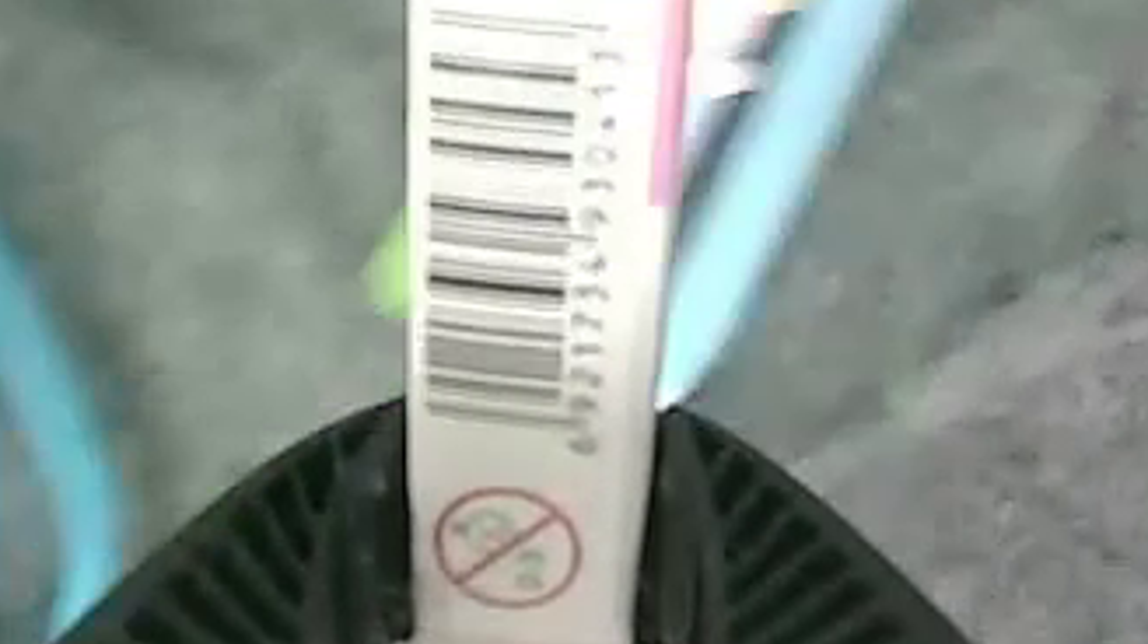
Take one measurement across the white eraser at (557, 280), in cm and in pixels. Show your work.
True size ≈ 1.8 cm
Endpoints: (409, 267), (664, 290)
Size in pixels = √((664 − 409)² + (290 − 267)²) = 256 px
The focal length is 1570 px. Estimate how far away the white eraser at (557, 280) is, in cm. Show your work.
Depth = focal length × true size ÷ size in pixels = 1570 × 1.8 ÷ 256 = 11.0 cm
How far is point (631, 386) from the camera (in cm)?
11.4
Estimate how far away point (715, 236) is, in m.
0.21
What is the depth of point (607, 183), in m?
0.11
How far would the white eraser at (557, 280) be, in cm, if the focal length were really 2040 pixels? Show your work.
Depth = focal length × true size ÷ size in pixels = 2040 × 1.8 ÷ 256 = 14.3 cm
